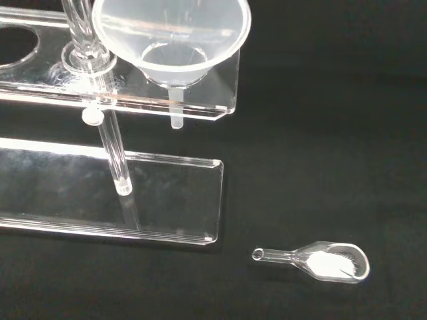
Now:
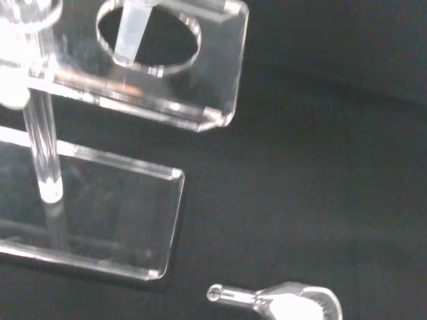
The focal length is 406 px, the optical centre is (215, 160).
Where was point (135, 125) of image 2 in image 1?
[180, 128]
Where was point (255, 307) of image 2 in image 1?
[292, 263]
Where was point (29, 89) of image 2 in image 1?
[102, 111]
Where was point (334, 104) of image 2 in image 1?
[351, 87]
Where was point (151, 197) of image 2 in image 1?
[199, 183]
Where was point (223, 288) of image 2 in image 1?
[264, 250]
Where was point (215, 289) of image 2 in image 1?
[258, 251]
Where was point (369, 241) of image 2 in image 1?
[390, 201]
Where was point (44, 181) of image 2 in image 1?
[118, 178]
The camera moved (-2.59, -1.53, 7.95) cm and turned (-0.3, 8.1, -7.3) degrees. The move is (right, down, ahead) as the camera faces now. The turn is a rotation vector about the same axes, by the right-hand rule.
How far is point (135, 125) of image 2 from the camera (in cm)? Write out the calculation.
Match in image 1: (180, 128)
Lens distortion: small
Without the rotation = (180, 128) rotated by (0.3, -8.1, 7.3) degrees = (126, 117)
Shift in x = 126 - 135 = -9 px, too small to triangulate
Estimated depth ≈ 38.4 cm
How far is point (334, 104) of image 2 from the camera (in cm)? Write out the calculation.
Match in image 1: (351, 87)
Lens distortion: small
Without the rotation = (351, 87) rotated by (0.3, -8.1, 7.3) degrees = (298, 101)
Shift in x = 298 - 334 = -36 px
Pixels from centre = 298 - 215 = 83 px
Depth = (focal length · move right - pixels from centre · move ahead) / shift = (406 · (-2.59) - 83 · 7.95) / (-36) = (-1051.54 - 659.85) / (-36) = -1711.39 / (-36) = 47.5 cm
